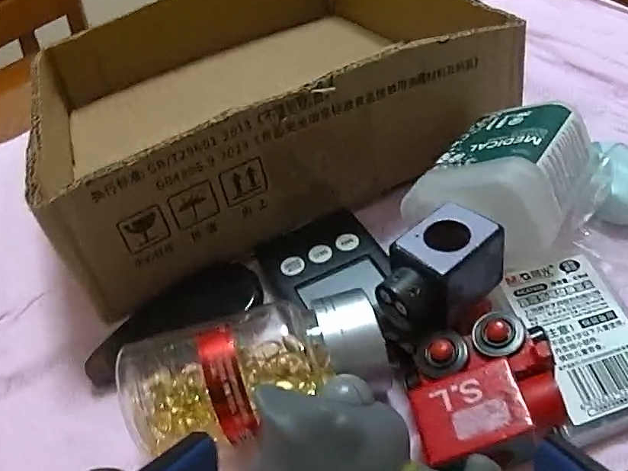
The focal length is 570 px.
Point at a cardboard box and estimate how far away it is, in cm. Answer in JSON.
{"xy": [137, 129], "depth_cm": 34.2}
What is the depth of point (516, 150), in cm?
22.2
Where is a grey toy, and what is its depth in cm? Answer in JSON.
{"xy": [336, 449], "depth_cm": 15.1}
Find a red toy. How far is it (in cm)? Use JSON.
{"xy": [484, 391], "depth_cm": 17.9}
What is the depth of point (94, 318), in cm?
25.0
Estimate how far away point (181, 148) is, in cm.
21.0
